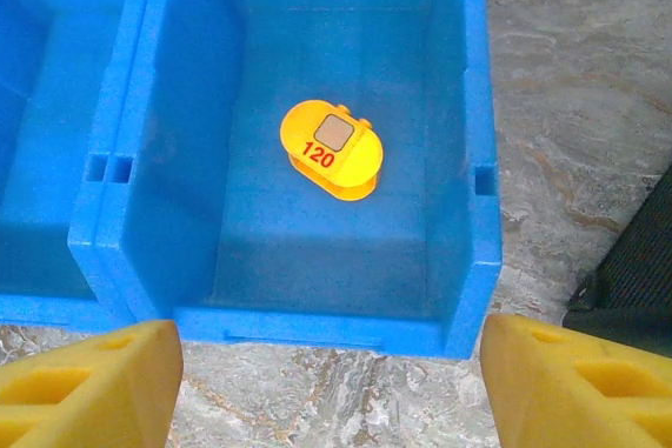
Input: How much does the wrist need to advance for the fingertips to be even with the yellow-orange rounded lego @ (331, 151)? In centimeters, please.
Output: 16.9cm along the approach axis.
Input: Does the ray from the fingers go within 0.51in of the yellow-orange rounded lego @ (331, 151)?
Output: no
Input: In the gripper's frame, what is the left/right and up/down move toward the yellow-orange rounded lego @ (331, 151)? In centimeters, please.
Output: It's 0.2cm right and 3.1cm down in the gripper's frame.
